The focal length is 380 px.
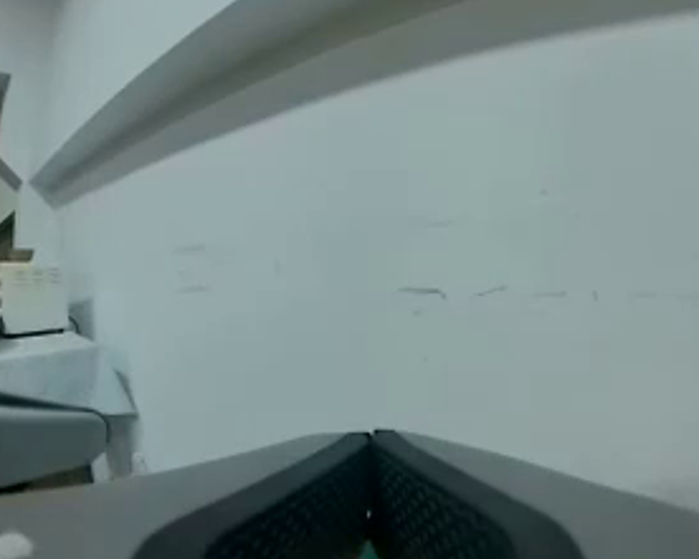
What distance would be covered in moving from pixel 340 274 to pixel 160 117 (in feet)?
2.64

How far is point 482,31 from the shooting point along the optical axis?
46.0cm

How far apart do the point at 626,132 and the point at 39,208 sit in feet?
8.13

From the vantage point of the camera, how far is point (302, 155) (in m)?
0.68

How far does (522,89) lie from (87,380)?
1.34 meters

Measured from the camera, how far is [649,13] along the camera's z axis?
1.072 ft

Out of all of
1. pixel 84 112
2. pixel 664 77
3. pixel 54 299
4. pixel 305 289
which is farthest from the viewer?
pixel 54 299

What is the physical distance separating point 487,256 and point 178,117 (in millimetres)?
894

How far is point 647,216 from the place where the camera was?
36.8 centimetres

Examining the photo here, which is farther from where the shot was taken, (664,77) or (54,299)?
(54,299)

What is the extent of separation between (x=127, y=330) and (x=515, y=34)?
1.34 metres

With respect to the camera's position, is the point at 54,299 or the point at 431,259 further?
the point at 54,299

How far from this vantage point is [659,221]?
1.178ft

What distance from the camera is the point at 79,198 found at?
1.51 m

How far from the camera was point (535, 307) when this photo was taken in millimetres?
457

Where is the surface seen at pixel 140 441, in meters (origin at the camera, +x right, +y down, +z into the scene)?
(-0.731, 0.576, 1.221)

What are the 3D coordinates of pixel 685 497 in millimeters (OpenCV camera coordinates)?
(407, 281, 346)

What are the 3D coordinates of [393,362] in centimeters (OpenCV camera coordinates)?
(6.8, 13.1, 59.0)

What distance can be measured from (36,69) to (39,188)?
0.69m

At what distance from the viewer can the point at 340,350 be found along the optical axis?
653mm

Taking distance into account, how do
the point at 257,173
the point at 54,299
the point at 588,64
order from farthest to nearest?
the point at 54,299 → the point at 257,173 → the point at 588,64

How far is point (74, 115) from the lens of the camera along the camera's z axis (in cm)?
111.3

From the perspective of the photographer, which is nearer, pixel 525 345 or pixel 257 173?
pixel 525 345
